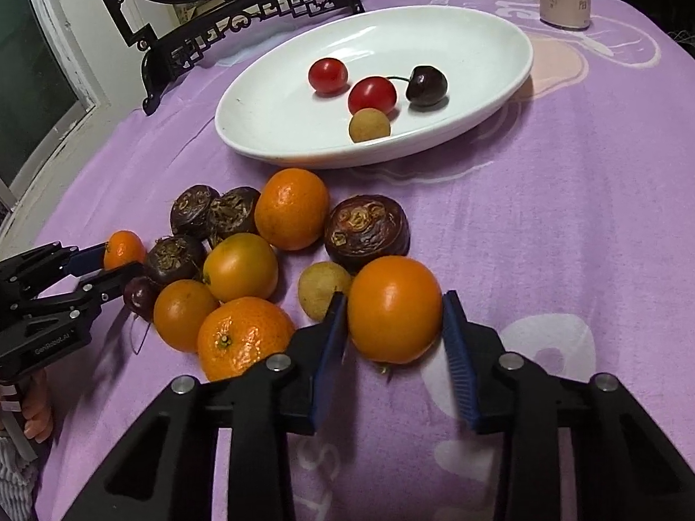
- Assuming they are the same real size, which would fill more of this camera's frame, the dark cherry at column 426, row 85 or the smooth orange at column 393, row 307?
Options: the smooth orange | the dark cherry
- the smooth orange
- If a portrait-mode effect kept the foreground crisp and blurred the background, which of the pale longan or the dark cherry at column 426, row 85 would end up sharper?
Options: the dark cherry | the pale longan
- the pale longan
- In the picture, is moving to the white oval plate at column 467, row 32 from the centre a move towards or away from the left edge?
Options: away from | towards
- away from
